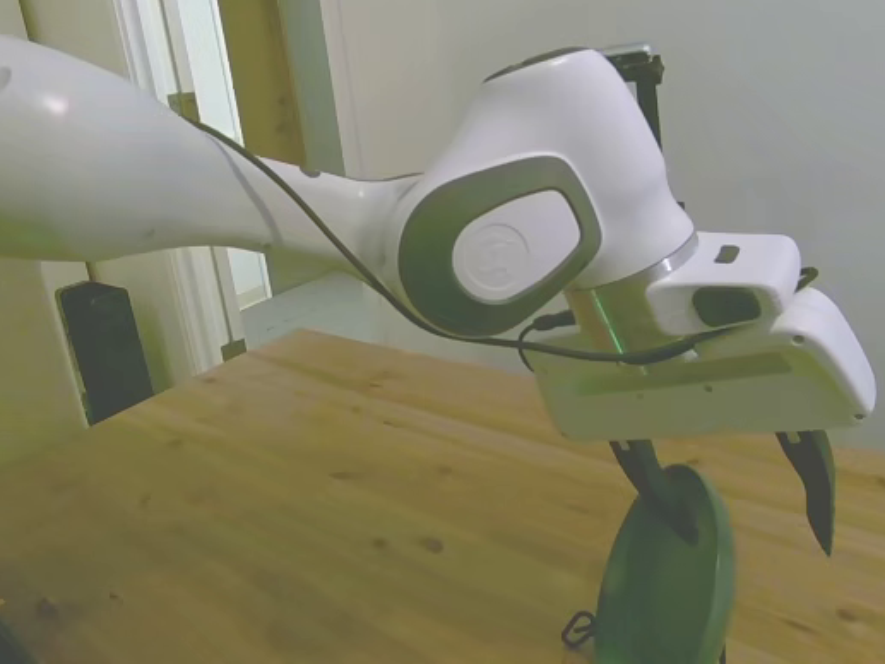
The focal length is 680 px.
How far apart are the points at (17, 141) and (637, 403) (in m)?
0.377
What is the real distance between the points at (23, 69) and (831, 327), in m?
0.411
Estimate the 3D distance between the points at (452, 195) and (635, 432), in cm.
22.2
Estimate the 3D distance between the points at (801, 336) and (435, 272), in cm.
19.2
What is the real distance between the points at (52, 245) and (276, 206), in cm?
14.6
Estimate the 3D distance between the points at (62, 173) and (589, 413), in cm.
35.3
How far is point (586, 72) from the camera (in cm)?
36.2
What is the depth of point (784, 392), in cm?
37.4
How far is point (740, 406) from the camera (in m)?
0.393
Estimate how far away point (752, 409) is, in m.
0.390
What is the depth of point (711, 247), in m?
0.388
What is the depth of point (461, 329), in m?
0.357
